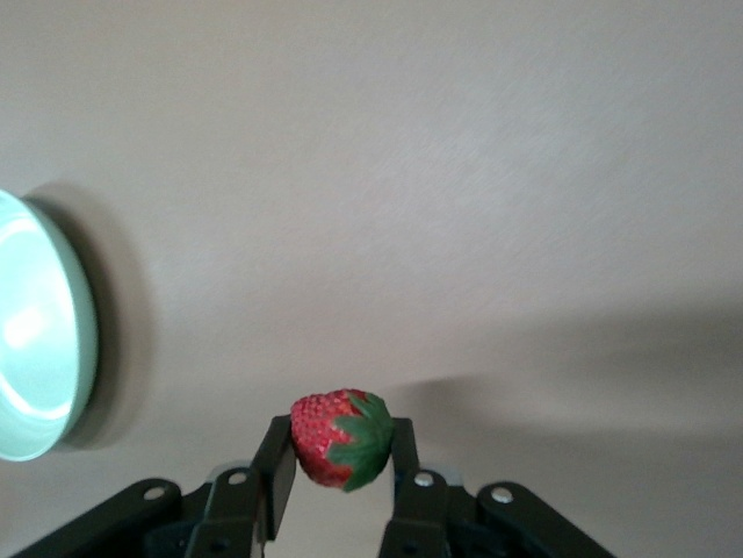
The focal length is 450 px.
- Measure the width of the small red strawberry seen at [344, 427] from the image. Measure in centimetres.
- It's about 3.2 cm across.
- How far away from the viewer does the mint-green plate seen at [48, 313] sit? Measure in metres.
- 0.322 m, roughly.
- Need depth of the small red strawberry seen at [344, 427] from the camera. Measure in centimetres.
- Estimated at 14.2 cm.
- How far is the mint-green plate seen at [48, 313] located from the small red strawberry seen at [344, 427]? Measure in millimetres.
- The distance is about 291 mm.
